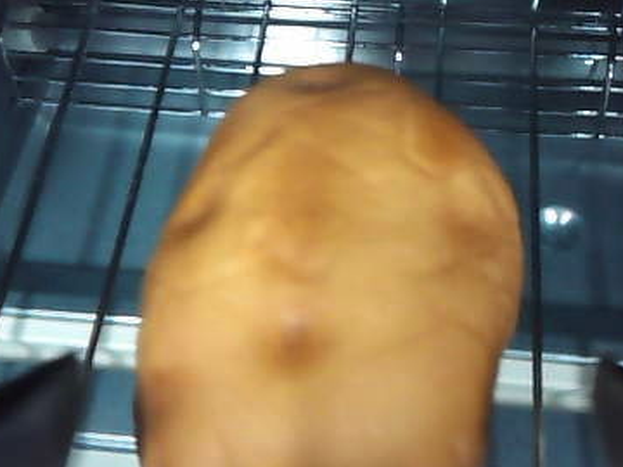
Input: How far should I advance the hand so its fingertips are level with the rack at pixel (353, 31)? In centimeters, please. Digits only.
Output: 15.8
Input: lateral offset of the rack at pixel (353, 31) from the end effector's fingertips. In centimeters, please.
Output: right 0.2
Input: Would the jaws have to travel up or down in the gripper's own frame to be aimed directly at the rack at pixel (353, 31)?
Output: up
